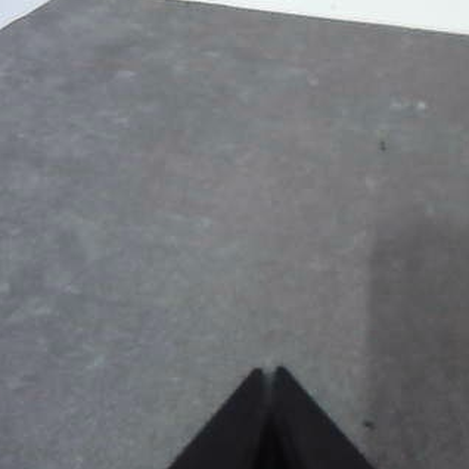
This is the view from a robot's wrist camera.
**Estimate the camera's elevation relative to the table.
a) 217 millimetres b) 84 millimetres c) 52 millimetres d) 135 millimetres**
a

